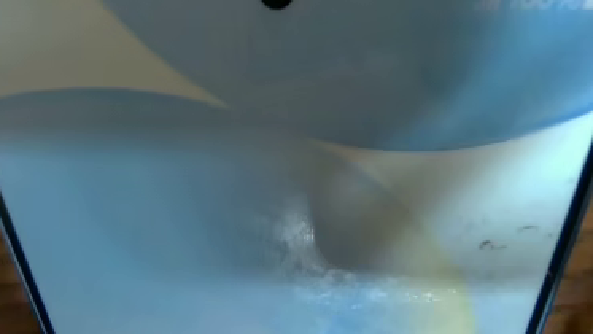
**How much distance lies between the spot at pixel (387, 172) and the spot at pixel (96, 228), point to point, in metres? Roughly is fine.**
roughly 0.04 m

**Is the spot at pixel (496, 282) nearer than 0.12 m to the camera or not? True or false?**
true

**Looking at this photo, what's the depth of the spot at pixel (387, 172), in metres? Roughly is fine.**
roughly 0.07 m

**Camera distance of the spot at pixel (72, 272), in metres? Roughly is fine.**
roughly 0.08 m

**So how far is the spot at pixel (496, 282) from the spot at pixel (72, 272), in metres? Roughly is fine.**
roughly 0.06 m

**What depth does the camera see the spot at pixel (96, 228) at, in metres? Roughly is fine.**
roughly 0.07 m

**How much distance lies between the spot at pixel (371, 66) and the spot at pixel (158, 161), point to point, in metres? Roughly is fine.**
roughly 0.03 m

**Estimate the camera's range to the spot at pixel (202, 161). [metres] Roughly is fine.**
roughly 0.07 m

